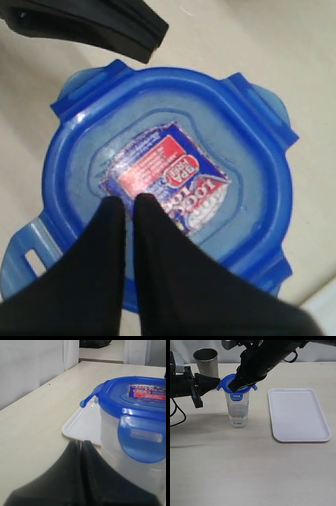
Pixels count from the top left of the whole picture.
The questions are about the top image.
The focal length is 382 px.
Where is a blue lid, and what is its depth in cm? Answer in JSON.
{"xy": [207, 111], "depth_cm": 13.6}
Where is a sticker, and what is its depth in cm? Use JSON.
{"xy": [172, 172], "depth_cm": 13.1}
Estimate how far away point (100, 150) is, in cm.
13.4
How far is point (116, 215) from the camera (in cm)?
9.9
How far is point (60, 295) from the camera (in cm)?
6.3
